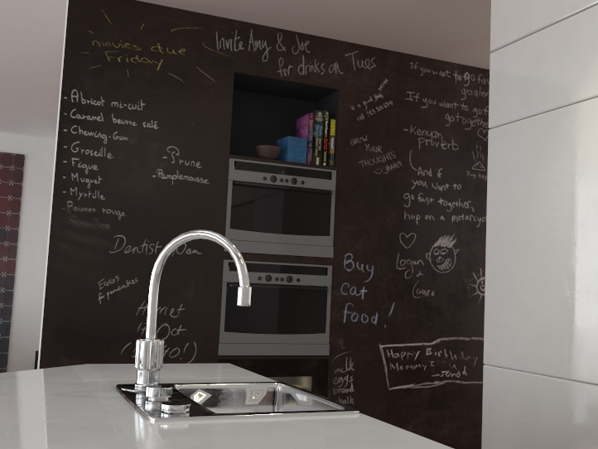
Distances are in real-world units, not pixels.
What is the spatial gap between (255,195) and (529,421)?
5.81ft

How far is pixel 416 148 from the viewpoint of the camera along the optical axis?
4.07 metres

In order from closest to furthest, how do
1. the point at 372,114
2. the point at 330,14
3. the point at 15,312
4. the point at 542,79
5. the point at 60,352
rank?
the point at 542,79 < the point at 60,352 < the point at 330,14 < the point at 372,114 < the point at 15,312

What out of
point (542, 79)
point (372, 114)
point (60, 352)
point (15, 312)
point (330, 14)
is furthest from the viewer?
point (15, 312)

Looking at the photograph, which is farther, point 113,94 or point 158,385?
point 113,94

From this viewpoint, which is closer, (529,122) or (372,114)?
(529,122)

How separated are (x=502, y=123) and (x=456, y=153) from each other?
4.61 ft

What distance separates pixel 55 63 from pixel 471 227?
9.06 feet

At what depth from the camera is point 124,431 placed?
1348 millimetres

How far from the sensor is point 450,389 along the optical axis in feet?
13.3

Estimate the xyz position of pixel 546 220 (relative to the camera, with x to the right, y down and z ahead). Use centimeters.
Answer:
(86, -1, 250)

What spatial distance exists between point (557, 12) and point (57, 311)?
242cm

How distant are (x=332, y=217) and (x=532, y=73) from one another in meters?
1.49

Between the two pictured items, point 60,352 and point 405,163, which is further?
point 405,163

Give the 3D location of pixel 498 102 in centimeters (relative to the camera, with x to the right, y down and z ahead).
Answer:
(77, -47, 281)

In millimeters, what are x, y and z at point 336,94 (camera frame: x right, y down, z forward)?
(204, -703, 3945)

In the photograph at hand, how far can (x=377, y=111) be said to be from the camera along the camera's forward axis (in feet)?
13.1

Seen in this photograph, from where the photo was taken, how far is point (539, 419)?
2458 millimetres

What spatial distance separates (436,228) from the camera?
4.09 metres

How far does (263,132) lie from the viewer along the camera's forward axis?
4092 mm

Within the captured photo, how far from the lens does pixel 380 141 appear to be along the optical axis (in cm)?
399

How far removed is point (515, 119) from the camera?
8.86ft

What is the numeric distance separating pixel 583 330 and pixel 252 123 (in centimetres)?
230
